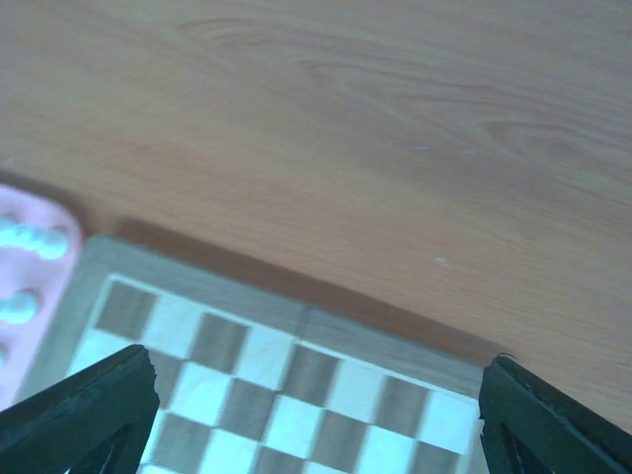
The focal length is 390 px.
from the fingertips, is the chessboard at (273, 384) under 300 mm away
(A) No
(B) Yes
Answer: (B) Yes
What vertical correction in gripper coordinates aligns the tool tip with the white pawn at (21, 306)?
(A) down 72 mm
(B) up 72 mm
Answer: (A) down 72 mm
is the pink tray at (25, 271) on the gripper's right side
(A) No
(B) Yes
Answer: (A) No
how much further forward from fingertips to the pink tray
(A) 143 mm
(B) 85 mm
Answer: (A) 143 mm
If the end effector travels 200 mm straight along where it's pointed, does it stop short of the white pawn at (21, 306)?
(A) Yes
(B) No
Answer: (B) No
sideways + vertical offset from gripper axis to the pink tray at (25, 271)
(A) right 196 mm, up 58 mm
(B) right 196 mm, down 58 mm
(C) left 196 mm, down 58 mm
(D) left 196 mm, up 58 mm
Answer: (C) left 196 mm, down 58 mm
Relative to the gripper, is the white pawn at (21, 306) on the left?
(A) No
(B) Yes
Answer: (B) Yes
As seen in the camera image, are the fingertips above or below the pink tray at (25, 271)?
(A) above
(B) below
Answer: (B) below
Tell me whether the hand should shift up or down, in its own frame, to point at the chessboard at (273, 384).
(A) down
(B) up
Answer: (A) down
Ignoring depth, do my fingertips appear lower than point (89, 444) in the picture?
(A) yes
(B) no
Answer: (B) no
